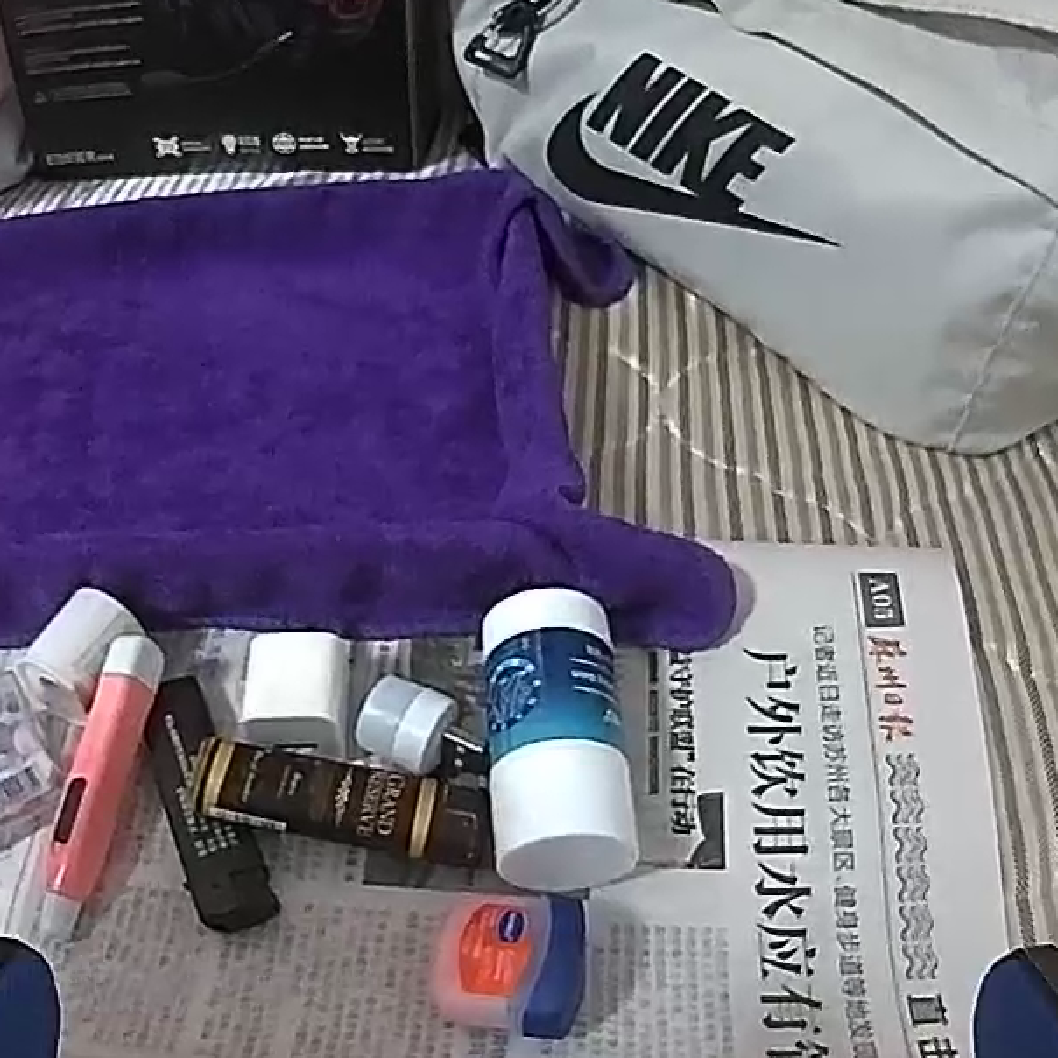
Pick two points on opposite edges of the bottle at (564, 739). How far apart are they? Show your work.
Physical size ≈ 3.4 cm
Opposite edges: (488, 747), (620, 734)
Apparent size = √((620 − 488)² + (747 − 734)²) = 133 px
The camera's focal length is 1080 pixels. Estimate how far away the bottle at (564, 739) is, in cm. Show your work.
Depth = focal length × physical size / apparent size = 1080 × 3.4 / 133 = 27.6 cm
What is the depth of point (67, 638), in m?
0.293
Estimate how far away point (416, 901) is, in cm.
27.7
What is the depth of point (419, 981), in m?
0.261
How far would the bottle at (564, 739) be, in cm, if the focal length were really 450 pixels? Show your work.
Depth = focal length × physical size / apparent size = 450 × 3.4 / 133 = 11.5 cm
